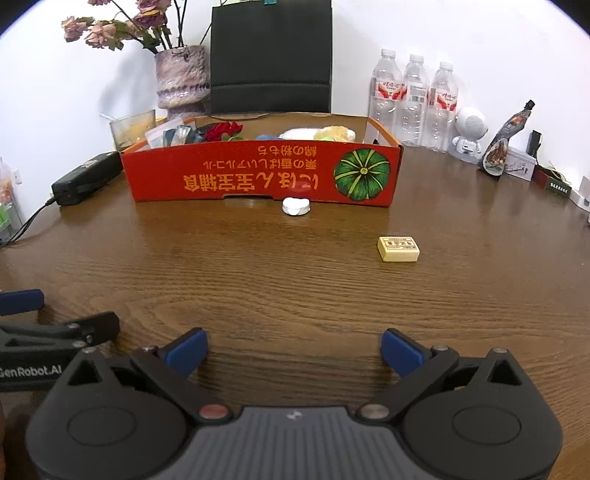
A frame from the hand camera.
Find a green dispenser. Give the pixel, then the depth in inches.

Not in view

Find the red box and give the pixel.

(258, 177)

